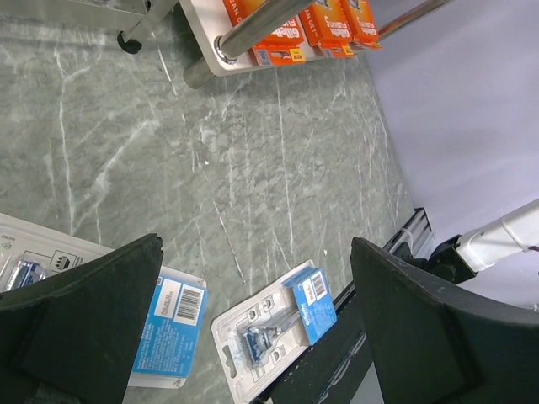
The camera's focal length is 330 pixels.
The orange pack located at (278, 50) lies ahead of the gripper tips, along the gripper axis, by 308 millimeters.
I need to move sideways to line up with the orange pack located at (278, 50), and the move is 14 millimeters to the right.
